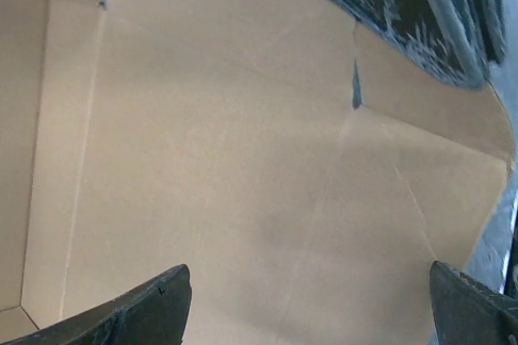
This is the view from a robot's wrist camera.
lateral gap from the gripper to the cardboard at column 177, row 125 (centimetres; count right as positive)	-8.4
depth of the cardboard (centimetres)	26.2
